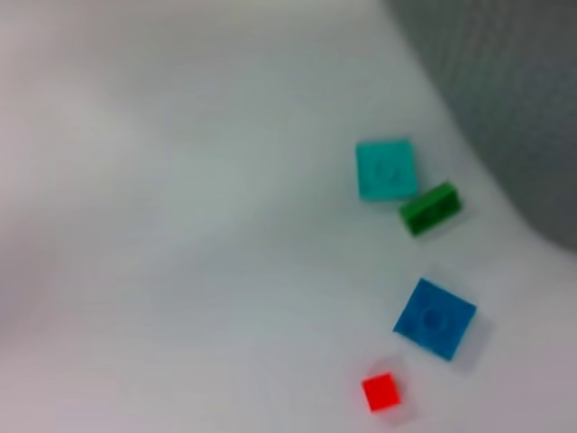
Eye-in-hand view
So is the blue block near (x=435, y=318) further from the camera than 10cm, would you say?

yes

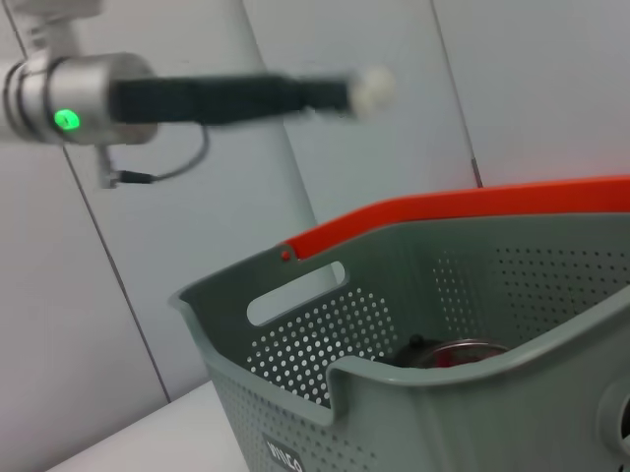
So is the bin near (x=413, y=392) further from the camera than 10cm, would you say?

yes

